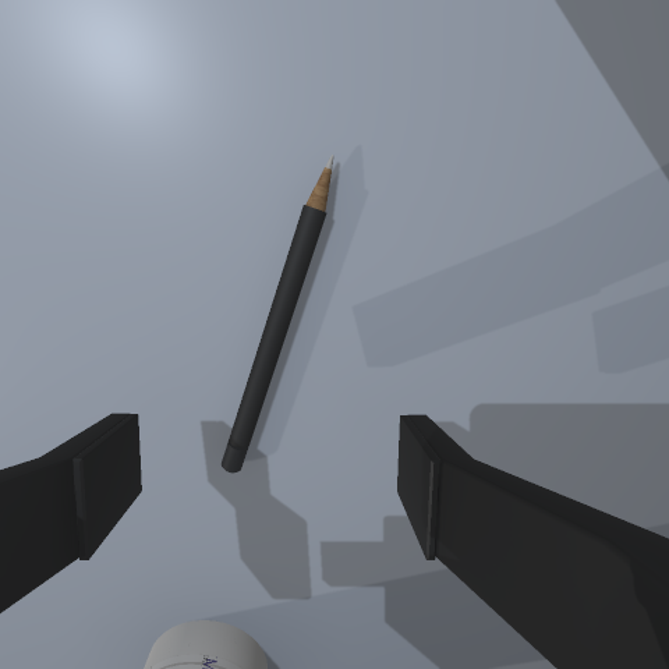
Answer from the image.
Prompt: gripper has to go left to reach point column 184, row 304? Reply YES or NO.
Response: YES

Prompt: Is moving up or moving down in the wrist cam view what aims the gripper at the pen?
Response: up

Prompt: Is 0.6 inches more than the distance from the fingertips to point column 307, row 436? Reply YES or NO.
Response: NO

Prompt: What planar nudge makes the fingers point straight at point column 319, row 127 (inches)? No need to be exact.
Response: right by 1 inch, up by 4 inches

